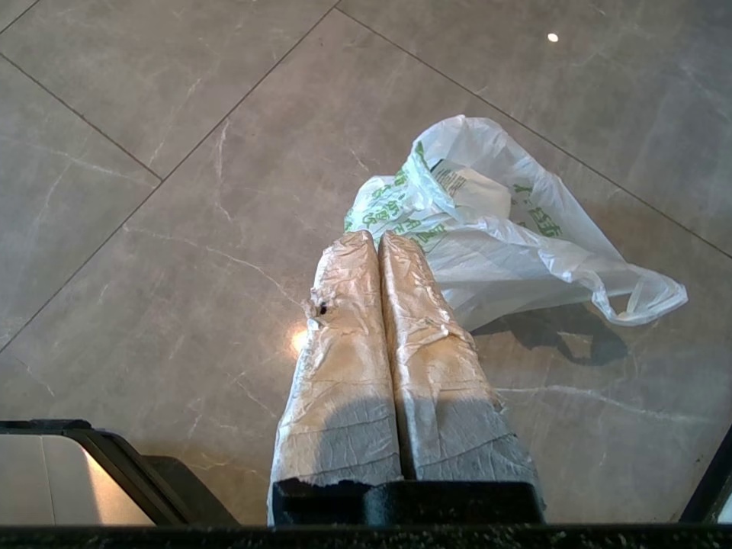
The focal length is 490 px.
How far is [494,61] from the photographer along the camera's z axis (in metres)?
0.827

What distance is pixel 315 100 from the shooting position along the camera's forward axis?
0.788m

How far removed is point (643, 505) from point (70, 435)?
0.667 metres

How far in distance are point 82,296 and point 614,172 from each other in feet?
2.663

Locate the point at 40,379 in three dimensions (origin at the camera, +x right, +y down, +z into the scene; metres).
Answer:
(-0.445, 0.143, 0.640)

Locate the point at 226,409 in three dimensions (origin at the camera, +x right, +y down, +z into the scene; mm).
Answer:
(-186, 179, 643)

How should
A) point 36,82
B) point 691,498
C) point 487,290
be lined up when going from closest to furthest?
point 487,290, point 691,498, point 36,82

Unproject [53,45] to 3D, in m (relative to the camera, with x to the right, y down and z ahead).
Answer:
(-0.529, -0.388, 0.795)

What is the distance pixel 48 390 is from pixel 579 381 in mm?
718

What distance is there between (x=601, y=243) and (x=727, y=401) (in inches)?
12.91

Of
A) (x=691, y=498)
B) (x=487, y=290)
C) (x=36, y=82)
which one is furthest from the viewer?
(x=36, y=82)

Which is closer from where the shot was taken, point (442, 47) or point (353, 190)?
point (353, 190)

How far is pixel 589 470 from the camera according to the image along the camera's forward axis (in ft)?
2.139

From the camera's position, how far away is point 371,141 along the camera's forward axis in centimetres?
77.2

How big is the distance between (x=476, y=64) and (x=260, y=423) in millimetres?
655

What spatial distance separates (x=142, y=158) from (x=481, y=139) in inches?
20.03

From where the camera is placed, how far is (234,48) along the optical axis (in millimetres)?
809

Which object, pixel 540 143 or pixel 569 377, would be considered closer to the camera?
pixel 569 377

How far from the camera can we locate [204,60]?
0.799 meters

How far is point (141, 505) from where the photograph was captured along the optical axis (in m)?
0.376

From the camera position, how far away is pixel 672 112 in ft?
2.681

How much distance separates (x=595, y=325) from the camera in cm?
70.7
